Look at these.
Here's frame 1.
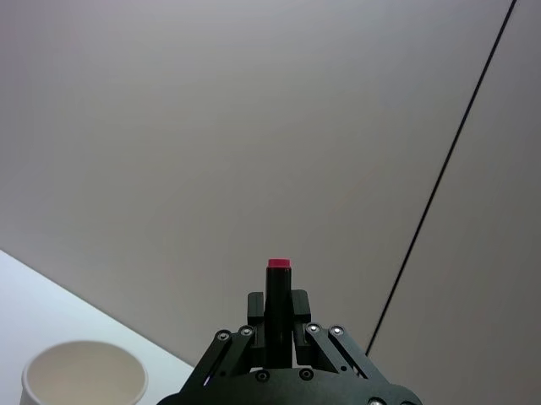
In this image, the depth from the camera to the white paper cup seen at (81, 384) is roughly 11.4 inches.
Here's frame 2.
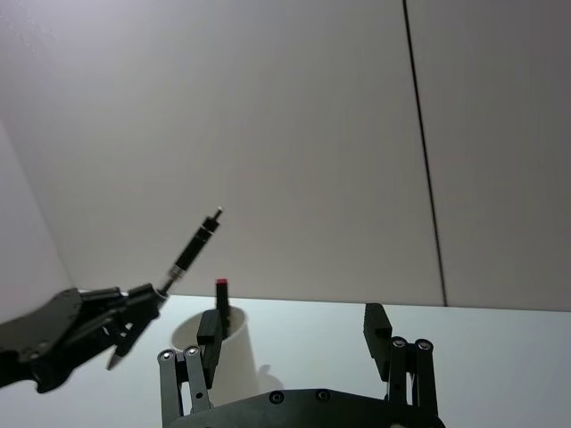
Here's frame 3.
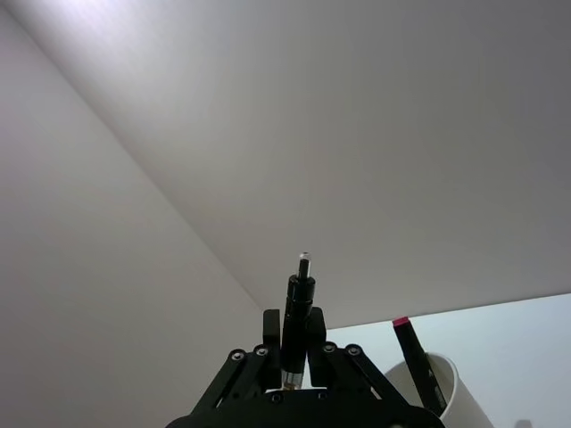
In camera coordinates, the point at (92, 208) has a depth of 32.2 inches.
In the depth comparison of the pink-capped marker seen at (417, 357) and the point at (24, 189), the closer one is the pink-capped marker seen at (417, 357).
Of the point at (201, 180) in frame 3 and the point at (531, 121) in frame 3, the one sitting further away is the point at (201, 180) in frame 3.
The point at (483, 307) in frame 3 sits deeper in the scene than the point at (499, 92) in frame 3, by 6.4 inches.
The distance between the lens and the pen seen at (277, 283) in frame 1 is 6.0 inches.
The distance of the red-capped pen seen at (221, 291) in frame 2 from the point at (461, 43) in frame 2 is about 15.6 inches.
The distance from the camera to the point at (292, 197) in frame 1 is 18.3 inches.
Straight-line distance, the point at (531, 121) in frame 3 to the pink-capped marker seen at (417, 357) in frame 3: 9.5 inches.
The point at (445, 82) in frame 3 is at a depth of 13.9 inches.
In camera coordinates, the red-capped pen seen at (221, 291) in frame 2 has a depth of 16.6 inches.
